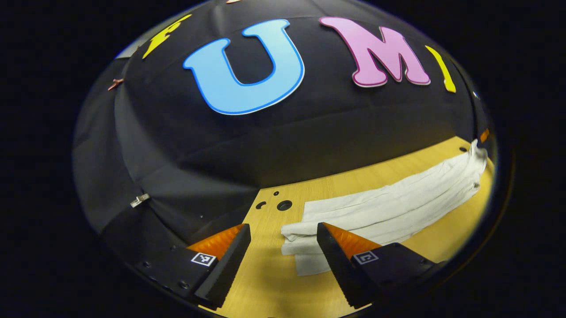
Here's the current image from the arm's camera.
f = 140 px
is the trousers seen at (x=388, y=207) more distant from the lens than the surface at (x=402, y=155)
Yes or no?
No
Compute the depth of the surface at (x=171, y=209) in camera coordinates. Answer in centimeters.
Approx. 44.4 centimeters
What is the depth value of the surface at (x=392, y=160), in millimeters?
Approx. 453 millimeters
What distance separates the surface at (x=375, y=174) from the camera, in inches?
Approx. 17.0 inches
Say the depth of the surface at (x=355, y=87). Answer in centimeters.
Approx. 28.4 centimeters
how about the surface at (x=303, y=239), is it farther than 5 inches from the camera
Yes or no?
Yes
